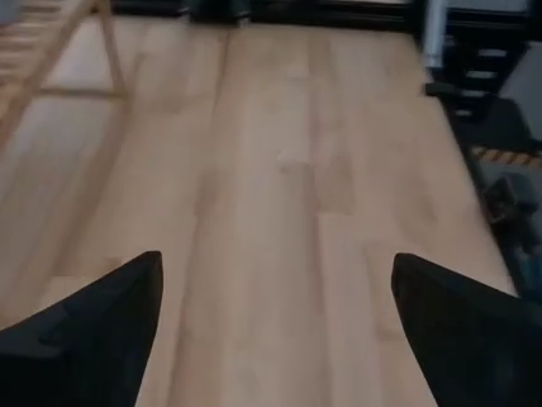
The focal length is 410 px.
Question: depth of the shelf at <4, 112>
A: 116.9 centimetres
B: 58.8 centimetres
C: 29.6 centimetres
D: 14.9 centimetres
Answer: C

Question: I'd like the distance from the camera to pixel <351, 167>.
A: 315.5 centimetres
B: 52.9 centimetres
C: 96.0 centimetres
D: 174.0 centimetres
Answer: B

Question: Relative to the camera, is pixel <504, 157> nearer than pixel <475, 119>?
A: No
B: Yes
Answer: A

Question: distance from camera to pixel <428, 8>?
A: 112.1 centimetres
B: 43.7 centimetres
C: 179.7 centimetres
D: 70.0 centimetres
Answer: D

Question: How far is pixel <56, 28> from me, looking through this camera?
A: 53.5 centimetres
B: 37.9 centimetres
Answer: B

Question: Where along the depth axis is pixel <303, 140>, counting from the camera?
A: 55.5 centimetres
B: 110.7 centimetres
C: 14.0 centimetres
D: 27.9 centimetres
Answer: A

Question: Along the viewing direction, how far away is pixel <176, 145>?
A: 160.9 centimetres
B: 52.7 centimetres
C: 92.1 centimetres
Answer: B

